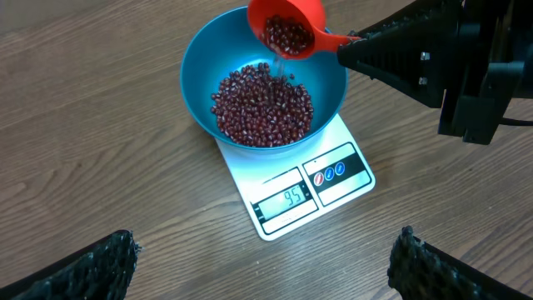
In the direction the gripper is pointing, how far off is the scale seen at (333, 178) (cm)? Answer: About 20.3 cm along the axis.
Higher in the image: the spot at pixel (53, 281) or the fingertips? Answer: In the image, the fingertips appear higher than the spot at pixel (53, 281).
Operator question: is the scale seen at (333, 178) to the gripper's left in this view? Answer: no
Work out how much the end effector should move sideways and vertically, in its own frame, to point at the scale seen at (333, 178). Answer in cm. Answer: You'd move 7.9 cm right and 9.9 cm down.
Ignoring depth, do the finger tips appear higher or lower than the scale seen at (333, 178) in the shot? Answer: In the shot, the finger tips appear lower than the scale seen at (333, 178).
